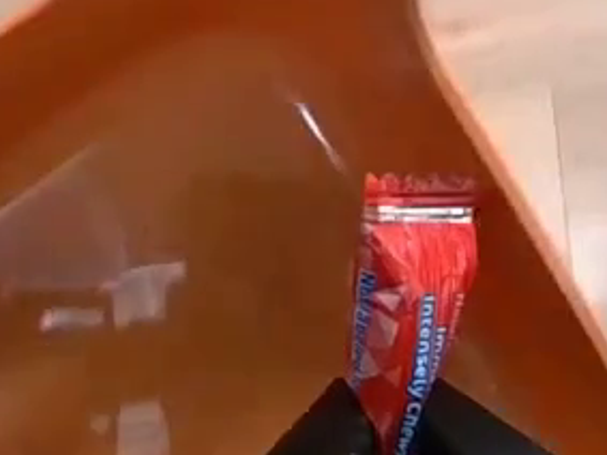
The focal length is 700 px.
Of the pair pixel 104,131 and pixel 389,292, the one farther out is pixel 104,131.
The distance between the lens and the orange bin at 26,239 is 12.6 cm.
Pixel 116,419 and the orange bin at 26,239 sit about 3.7 cm from each other.
The estimated distance from pixel 603,28 to pixel 99,183 is 10.1 cm.
The distance between the lens and pixel 1,1 is 12.5 cm.
